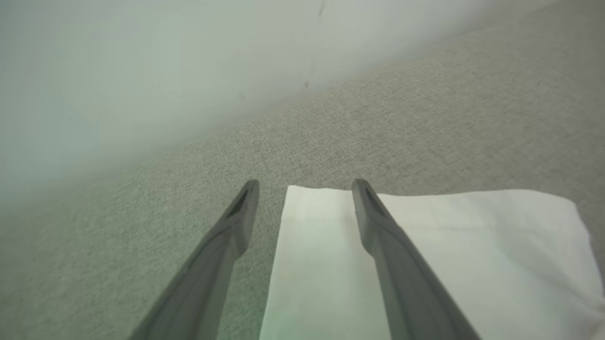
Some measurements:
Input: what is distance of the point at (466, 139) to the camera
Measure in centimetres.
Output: Maybe 14.1 centimetres.
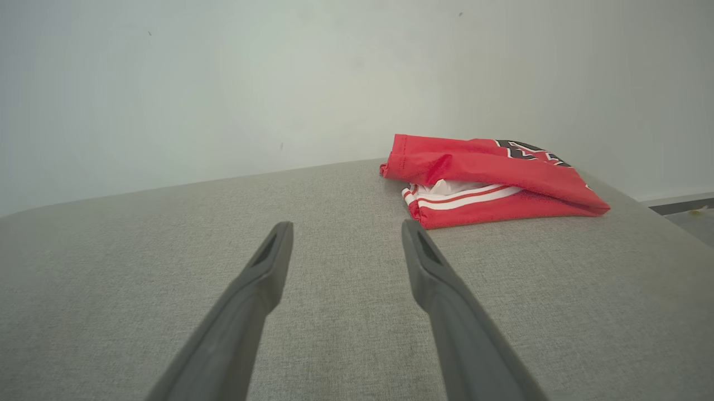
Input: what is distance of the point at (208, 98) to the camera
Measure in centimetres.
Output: Maybe 54.3 centimetres.
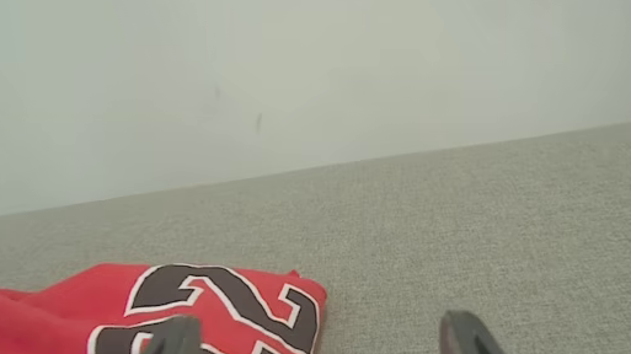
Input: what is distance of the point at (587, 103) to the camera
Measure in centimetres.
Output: Maybe 59.6 centimetres.
